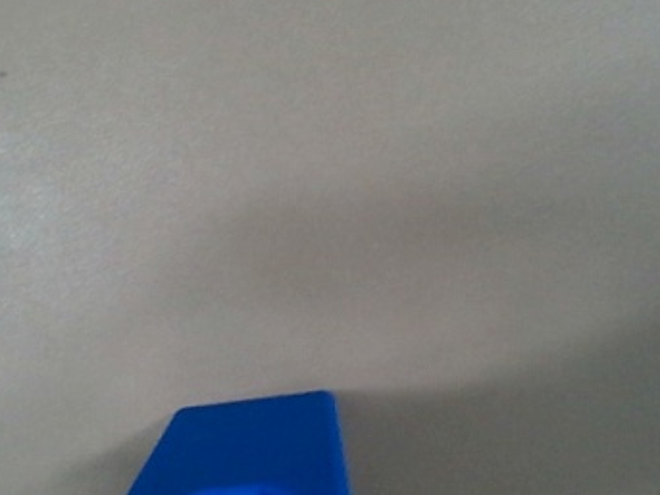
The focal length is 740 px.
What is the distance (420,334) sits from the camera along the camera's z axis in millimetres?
201

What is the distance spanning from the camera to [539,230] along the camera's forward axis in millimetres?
201

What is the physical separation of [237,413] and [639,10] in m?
0.145

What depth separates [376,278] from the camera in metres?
0.199

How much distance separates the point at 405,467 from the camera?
202 millimetres

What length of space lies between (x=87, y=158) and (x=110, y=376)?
0.059m

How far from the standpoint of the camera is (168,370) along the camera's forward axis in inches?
7.77

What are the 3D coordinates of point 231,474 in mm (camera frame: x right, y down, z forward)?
(-19, 44, 141)

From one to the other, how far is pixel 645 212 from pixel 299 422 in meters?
0.106

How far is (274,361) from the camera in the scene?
19.9 cm

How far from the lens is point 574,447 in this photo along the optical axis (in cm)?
20.4

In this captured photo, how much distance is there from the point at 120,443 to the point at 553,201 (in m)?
0.133

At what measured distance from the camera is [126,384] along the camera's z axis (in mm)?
197

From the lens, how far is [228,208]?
0.196 m

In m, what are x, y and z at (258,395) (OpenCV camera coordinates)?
(-0.020, 0.040, 0.199)

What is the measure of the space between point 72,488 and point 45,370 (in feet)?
0.112

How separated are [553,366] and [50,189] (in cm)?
14.2

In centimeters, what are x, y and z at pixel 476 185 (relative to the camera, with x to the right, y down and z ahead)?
(3.8, -1.6, 19.9)
